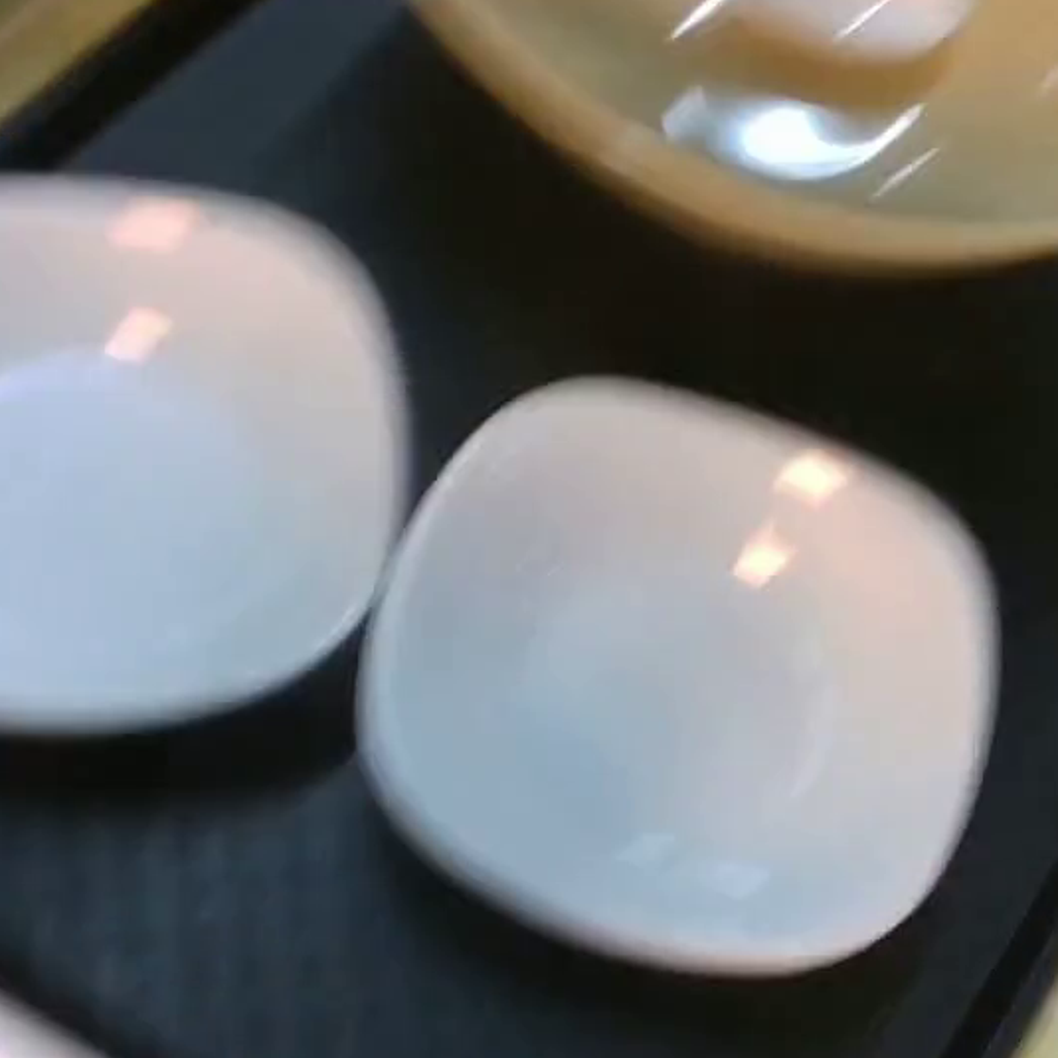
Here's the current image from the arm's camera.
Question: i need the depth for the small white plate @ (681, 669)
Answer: The small white plate @ (681, 669) sits about 39.5 cm away.

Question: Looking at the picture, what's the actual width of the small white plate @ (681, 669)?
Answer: Around 12.9 cm across.

